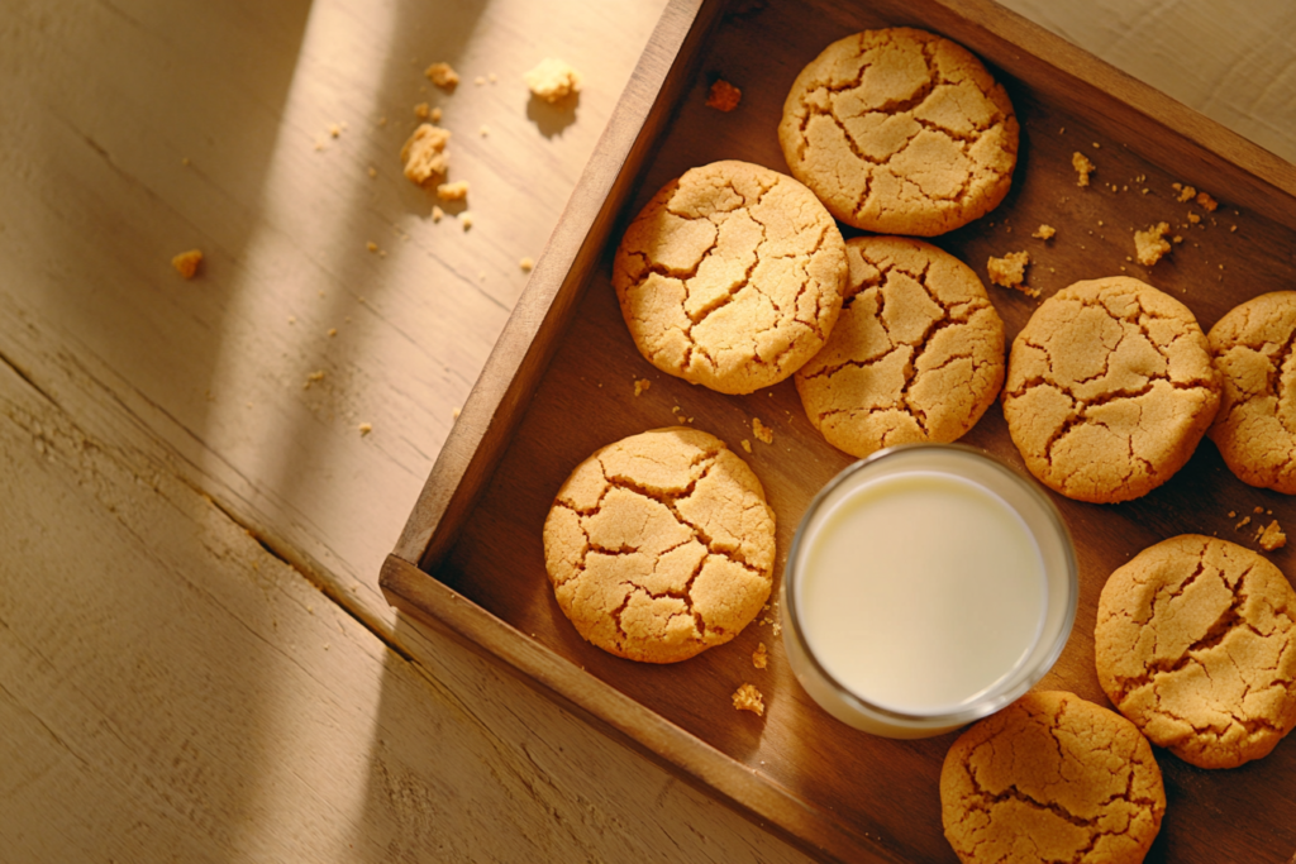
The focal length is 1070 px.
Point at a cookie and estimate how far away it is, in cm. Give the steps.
Location: (901, 133)
Opposite edges: (787, 100), (1013, 165)
Size in pixels = sqrt((1013 - 787)^2 + (165 - 100)^2) = 235 px
Actual size: about 7.2 cm
Depth = focal length * actual size / size in pixels = 1070 * 7.2 / 235 = 32.8 cm
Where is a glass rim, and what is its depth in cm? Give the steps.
Location: (977, 703)
Opposite edges: (784, 592), (1078, 585)
Size in pixels = sqrt((1078 - 784)^2 + (592 - 585)^2) = 294 px
Actual size: about 7.6 cm
Depth = focal length * actual size / size in pixels = 1070 * 7.6 / 294 = 27.7 cm
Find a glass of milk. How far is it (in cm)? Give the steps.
Location: (925, 590)
Opposite edges: (809, 691), (1042, 493)
Size in pixels = sqrt((1042 - 809)^2 + (691 - 493)^2) = 306 px
Actual size: about 8.2 cm
Depth = focal length * actual size / size in pixels = 1070 * 8.2 / 306 = 28.7 cm
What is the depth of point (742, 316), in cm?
31.8
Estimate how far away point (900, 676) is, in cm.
28.5
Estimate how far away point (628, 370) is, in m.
0.34
